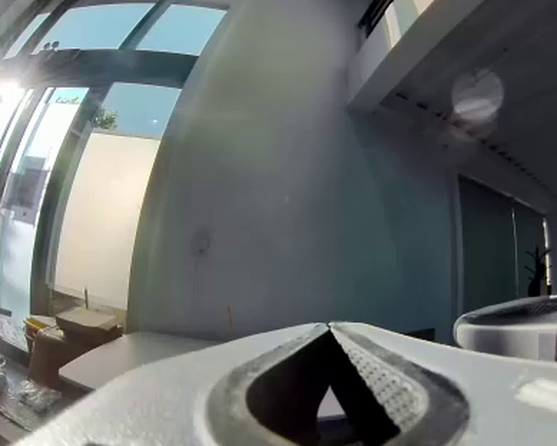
Work out how far the surface at (262,39) is from the surface at (375,72). [meters] 0.99 metres
how far is it the surface at (168,231) to the surface at (461,121)
[meters] 2.62 metres
checking depth order, the surface at (375,72) or the surface at (461,121) nearer the camera? the surface at (375,72)
Distance of the surface at (168,231) from the lens (meters)? 1.17 metres
In three-dimensional space, how far apart are the surface at (229,251) and the surface at (344,197) (meters)? 0.78 metres
depth of the surface at (262,39)
[meters] 1.48 metres
